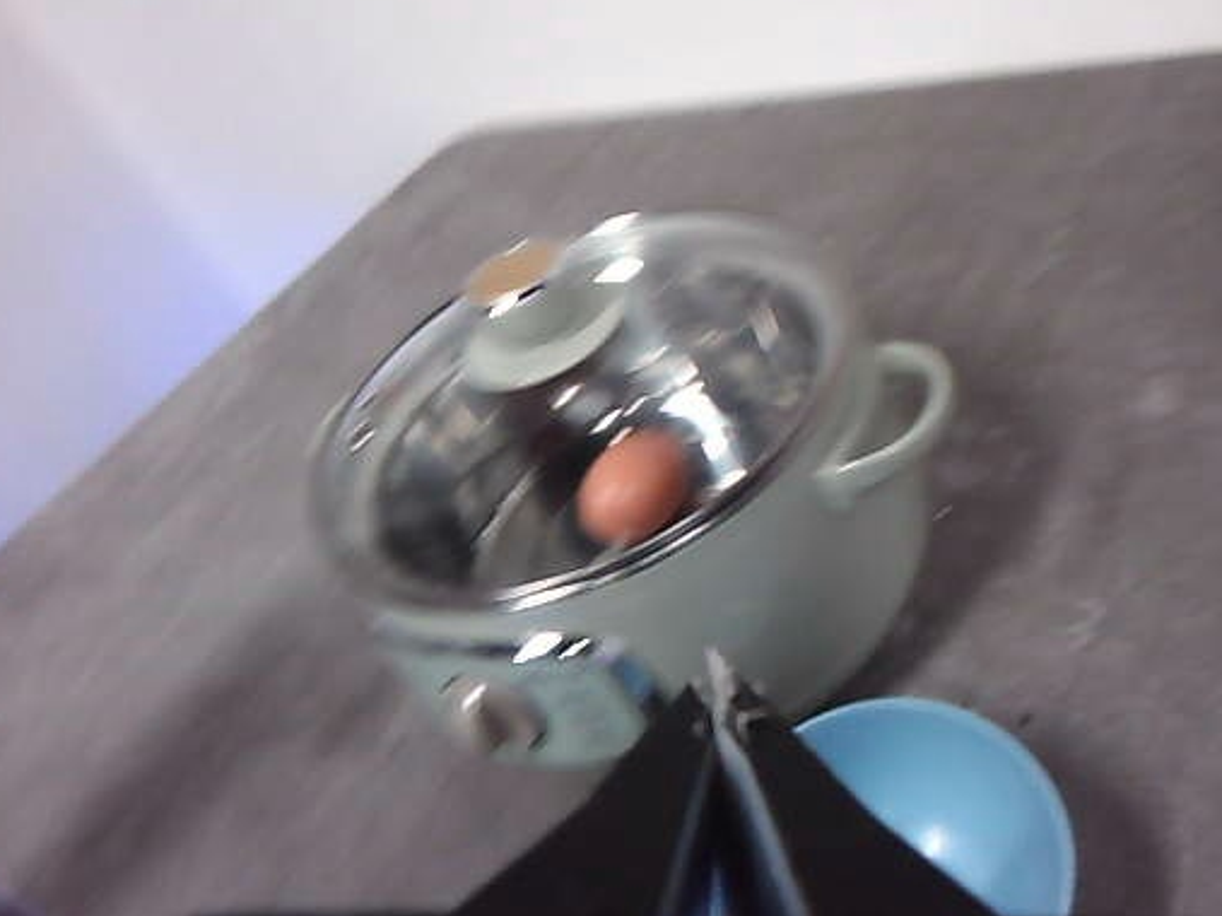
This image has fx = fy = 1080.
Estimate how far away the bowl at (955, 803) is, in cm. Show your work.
True size ≈ 9.4 cm
Opposite edges: (853, 704), (1075, 881)
Apparent size = √((1075 − 853)² + (881 − 704)²) = 284 px
Depth = focal length × true size / apparent size = 1080 × 9.4 / 284 = 35.7 cm
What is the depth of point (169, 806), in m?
0.561
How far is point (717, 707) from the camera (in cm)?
12.3
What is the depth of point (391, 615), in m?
0.403
